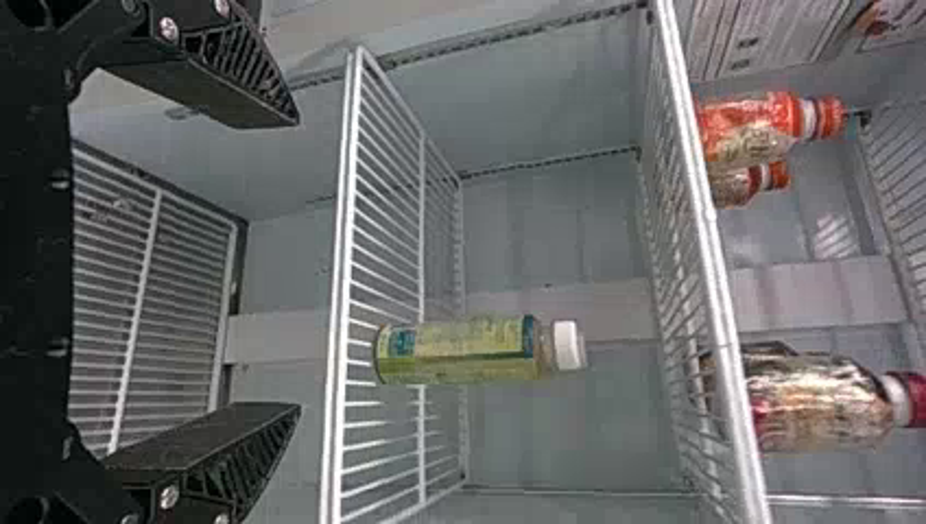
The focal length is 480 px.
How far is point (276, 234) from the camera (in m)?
0.892
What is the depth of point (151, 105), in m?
0.559
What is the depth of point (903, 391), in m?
0.323
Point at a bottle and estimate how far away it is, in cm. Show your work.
Location: (477, 350)
Edge pixels: (374, 357), (583, 342)
Apparent span = sqrt((583 - 374)^2 + (357 - 342)^2) = 210 px
Real span: about 19.2 cm
Depth = focal length * real span / apparent span = 480 * 19.2 / 210 = 43.9 cm
